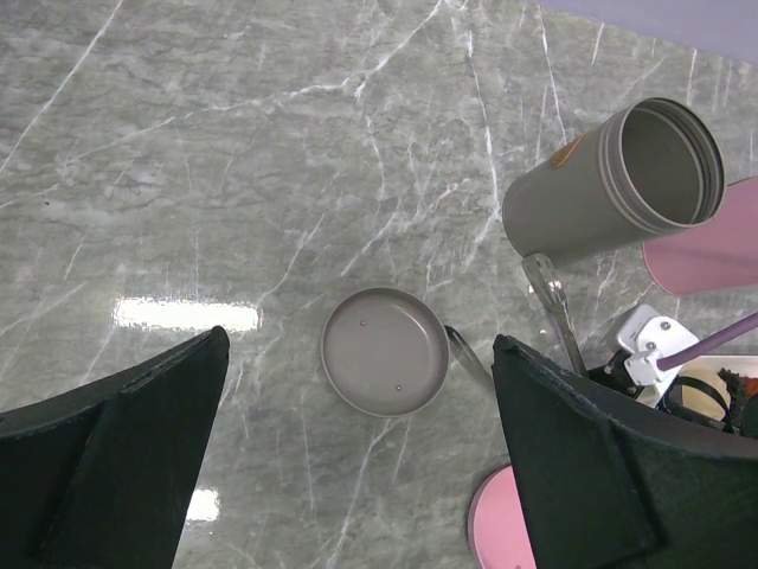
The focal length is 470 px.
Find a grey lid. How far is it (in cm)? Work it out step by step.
Location: (385, 350)
Opposite edges: (384, 288), (384, 416)
Span in pixels = 416 - 288 = 128 px
True span ≈ 11.3 cm
Depth = focal length × true span / span in pixels = 470 × 11.3 / 128 = 41.5 cm
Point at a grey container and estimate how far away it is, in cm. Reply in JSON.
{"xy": [622, 198], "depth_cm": 33.9}
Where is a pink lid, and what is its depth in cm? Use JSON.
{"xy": [499, 538], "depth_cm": 41.1}
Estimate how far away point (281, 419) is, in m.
0.39
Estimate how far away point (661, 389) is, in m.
0.30
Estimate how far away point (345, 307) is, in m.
0.41
